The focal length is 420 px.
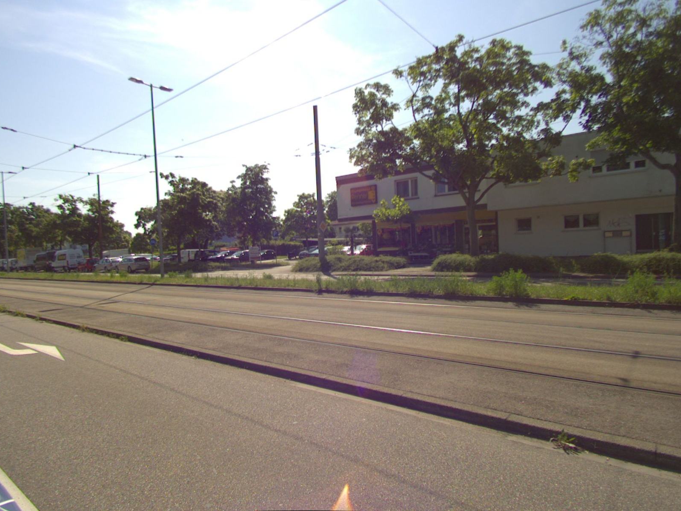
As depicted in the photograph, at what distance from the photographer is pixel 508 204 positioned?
27.0m

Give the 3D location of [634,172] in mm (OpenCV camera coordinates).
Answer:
(15194, -4184, 23268)

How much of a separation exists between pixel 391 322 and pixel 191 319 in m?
4.76

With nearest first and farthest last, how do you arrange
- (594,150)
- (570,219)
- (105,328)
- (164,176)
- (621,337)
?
(621,337) < (105,328) < (594,150) < (570,219) < (164,176)

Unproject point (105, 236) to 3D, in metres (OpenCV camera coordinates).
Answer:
(-30.41, -2.42, 52.76)

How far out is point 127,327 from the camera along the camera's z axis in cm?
884

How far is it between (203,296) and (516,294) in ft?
33.6

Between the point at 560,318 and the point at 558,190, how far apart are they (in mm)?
19777

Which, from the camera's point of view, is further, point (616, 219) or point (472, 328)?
point (616, 219)

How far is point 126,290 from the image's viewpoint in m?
19.5

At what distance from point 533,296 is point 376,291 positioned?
13.8ft

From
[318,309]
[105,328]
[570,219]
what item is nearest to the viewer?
[105,328]

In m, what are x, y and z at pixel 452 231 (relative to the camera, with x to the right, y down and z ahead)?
(9.44, -1.97, 36.89)

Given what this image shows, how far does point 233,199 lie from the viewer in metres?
40.3

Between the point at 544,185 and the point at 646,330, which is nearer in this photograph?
the point at 646,330

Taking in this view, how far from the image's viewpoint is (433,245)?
31.6 meters

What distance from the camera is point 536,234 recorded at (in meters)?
28.0

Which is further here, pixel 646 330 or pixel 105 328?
pixel 105 328

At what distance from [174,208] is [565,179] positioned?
32006 mm

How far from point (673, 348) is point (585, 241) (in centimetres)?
2311

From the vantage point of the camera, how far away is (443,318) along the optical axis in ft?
28.0

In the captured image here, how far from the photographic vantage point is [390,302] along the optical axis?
11.4 metres

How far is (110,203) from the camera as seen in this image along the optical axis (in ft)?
170
